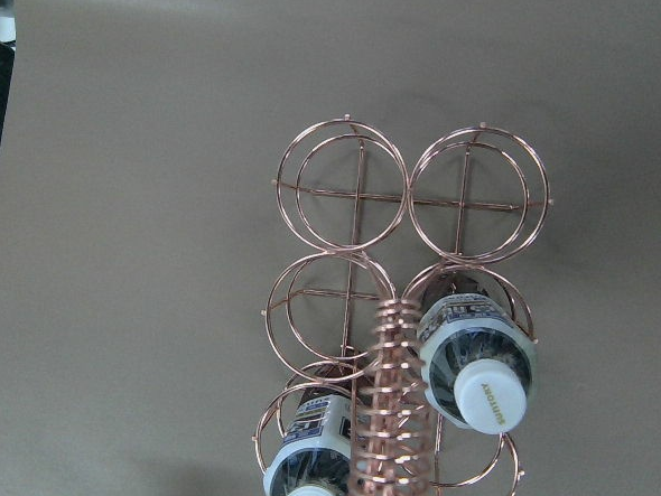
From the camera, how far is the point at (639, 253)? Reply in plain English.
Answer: The point at (639, 253) has a depth from the camera of 409 millimeters.
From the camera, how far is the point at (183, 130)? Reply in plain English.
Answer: The point at (183, 130) has a depth from the camera of 461 millimeters.
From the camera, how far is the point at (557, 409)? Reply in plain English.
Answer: The point at (557, 409) has a depth from the camera of 425 millimeters.
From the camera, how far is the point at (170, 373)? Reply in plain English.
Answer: The point at (170, 373) has a depth from the camera of 475 millimeters.
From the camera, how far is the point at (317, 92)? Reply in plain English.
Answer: The point at (317, 92) has a depth from the camera of 442 millimeters.
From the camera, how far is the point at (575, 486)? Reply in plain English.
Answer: The point at (575, 486) has a depth from the camera of 426 millimeters.
